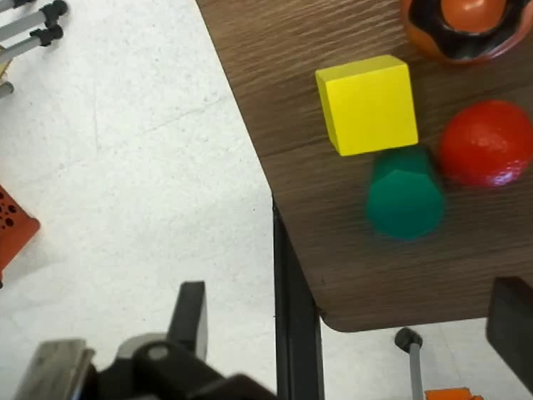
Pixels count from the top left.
Drawing a vertical divider line midway between the red ball and the yellow cube at (x=365, y=87), which side of it is the red ball on, right or left?
Answer:
right
The arm nudges the red ball directly toward the green block at (x=406, y=200). In which image direction does the red ball move, right or left?
Answer:
left
In pixel coordinates where y counts downward from the top row, which of the yellow cube at (x=365, y=87) or the green block at (x=406, y=200) has the larger y value?
Answer:
the green block
Does the green block at (x=406, y=200) come before or after the image centre in a right-to-left scan?
Answer:
before
If the image is covered over from the bottom upward, is the green block at (x=406, y=200) hidden before the red ball?
Answer:
yes
